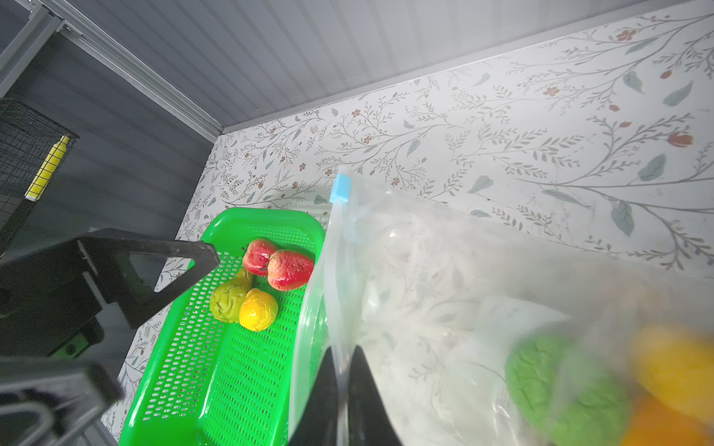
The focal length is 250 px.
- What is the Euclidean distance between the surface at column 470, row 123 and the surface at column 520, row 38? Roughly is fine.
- about 6 inches
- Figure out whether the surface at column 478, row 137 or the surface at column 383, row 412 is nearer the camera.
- the surface at column 383, row 412
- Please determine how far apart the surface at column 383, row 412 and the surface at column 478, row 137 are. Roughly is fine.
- about 14 inches
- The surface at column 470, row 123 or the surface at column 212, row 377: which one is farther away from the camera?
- the surface at column 212, row 377
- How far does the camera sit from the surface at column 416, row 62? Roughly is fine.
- about 18 inches
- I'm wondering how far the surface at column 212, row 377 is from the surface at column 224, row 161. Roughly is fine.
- about 19 inches
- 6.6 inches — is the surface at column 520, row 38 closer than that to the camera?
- nope
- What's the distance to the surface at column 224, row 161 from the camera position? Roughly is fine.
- about 27 inches
